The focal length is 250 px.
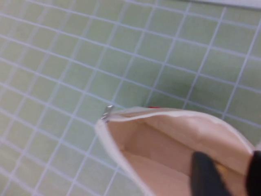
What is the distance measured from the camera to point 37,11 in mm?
453

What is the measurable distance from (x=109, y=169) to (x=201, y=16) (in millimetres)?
248

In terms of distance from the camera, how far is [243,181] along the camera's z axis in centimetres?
27.7

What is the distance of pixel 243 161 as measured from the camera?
27.3cm

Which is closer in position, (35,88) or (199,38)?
(199,38)

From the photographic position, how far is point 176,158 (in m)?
0.30

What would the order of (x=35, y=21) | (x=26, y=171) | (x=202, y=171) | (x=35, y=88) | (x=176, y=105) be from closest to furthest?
(x=202, y=171) → (x=176, y=105) → (x=26, y=171) → (x=35, y=88) → (x=35, y=21)

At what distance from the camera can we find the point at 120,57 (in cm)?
37.4

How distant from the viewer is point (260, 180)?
0.11m

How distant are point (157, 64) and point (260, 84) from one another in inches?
5.24

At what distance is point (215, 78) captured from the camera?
0.32m

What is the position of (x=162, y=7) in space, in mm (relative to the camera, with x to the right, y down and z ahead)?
(49, -145, 378)

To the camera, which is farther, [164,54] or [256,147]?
[164,54]

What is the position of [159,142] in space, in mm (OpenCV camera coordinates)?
(38, 50, 315)

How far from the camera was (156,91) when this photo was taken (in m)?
0.34

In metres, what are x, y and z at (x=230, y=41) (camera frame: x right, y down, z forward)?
(0.134, -0.082, 0.331)

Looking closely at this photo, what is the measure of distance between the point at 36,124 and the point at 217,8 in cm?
31.6

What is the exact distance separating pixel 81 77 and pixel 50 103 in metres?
0.07

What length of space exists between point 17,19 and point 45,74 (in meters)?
0.14

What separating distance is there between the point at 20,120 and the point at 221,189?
37.1 centimetres

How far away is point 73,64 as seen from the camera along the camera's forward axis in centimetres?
39.6

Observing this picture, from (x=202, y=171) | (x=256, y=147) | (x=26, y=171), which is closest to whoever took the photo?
(x=202, y=171)
